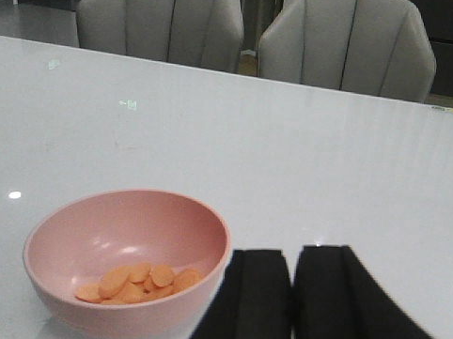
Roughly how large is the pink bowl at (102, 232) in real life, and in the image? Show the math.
True size ≈ 12.8 cm
Edges: (35, 289), (228, 236)
Size in the image = sqrt((228 - 35)^2 + (289 - 236)^2) = 200 px
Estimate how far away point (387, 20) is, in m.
1.247
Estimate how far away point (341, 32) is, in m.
1.290
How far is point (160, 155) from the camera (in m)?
0.567
